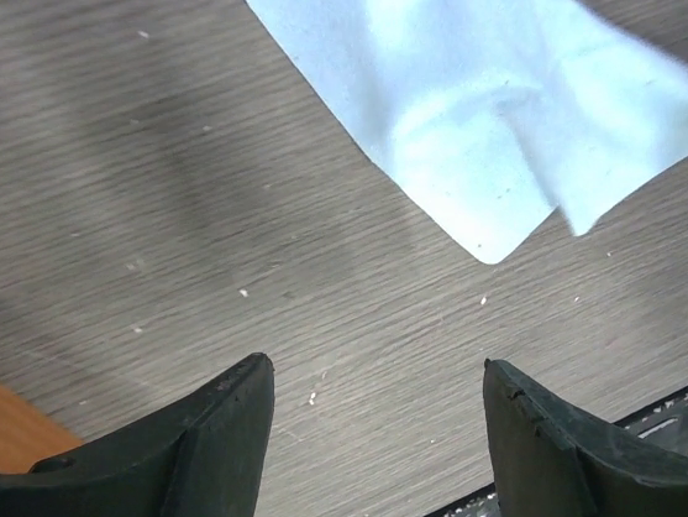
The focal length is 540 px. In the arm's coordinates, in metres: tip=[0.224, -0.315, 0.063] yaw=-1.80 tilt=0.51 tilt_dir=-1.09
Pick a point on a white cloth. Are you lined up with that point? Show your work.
White cloth: at (510, 105)
Going straight down, the gripper lands at: (326, 288)
Error right in the picture ≈ 0.065 m
Error up in the picture ≈ 0.057 m
Picture right, in the arm's axes = (cos(yaw), sin(yaw)) = (cos(-1.80), sin(-1.80)) = (-0.227, -0.974)
Picture up, in the arm's axes = (-sin(yaw), cos(yaw)) = (0.974, -0.227)
Move = error right · picture right + error up · picture up = 0.065 · (-0.227, -0.974) + 0.057 · (0.974, -0.227) = (0.041, -0.076) m
New position = tip + move = (0.224, -0.315) + (0.041, -0.076) = (0.265, -0.391) m
Distance to move = √(0.041² + (-0.076)²) = 0.086 m
Lined up (within 0.02 m)? 0.086 ≥ 0.02, so no
